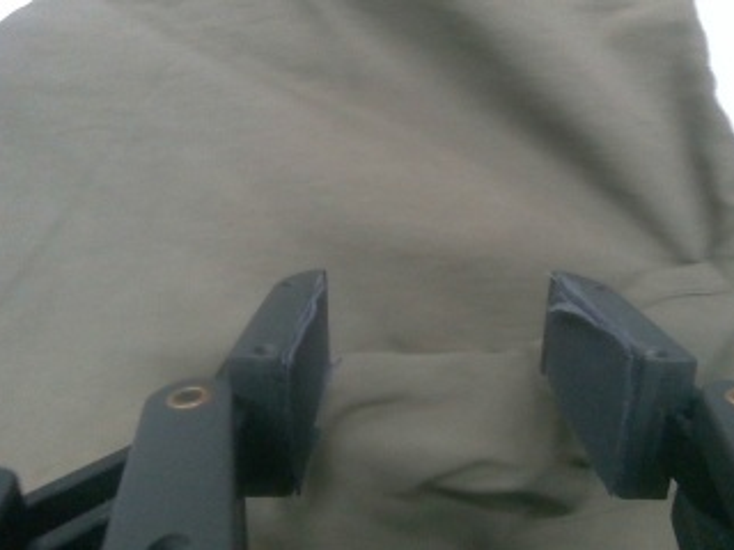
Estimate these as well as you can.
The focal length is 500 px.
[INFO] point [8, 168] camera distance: 6.6 in
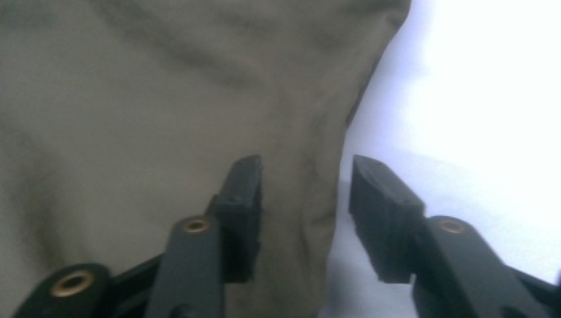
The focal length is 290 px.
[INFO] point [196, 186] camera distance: 4.5 in
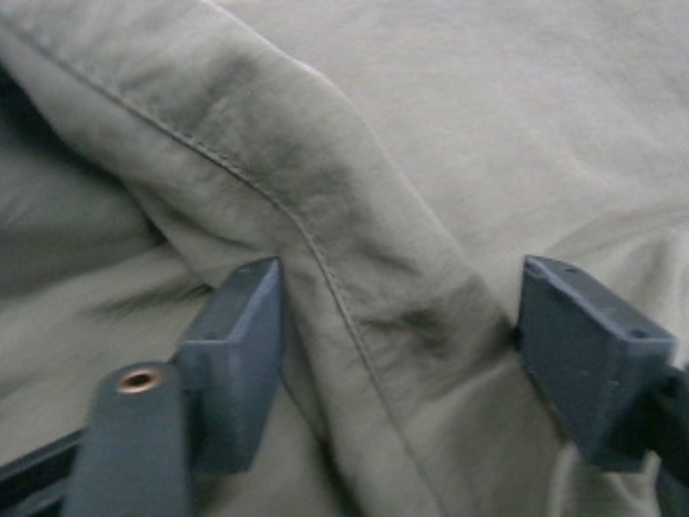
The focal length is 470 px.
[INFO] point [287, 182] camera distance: 3.6 in
